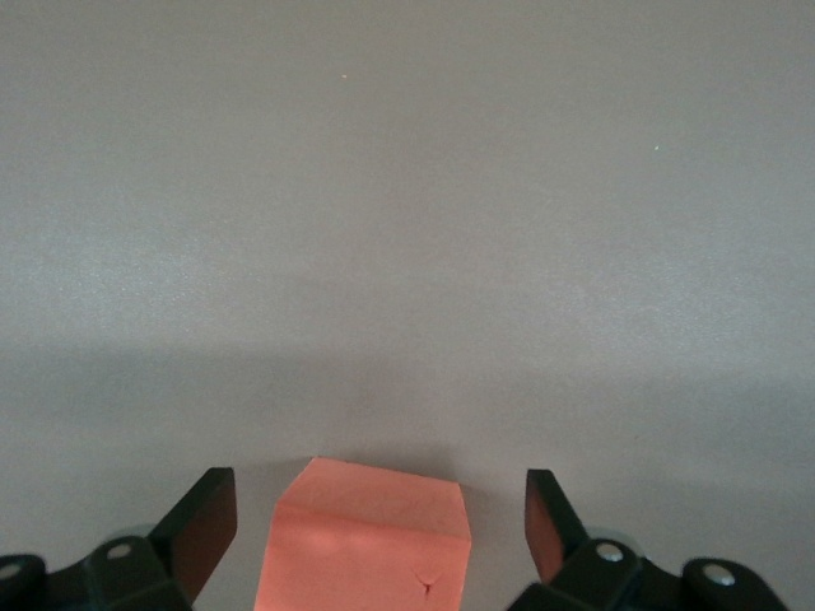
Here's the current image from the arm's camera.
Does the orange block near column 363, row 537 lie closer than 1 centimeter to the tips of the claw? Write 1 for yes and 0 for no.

0

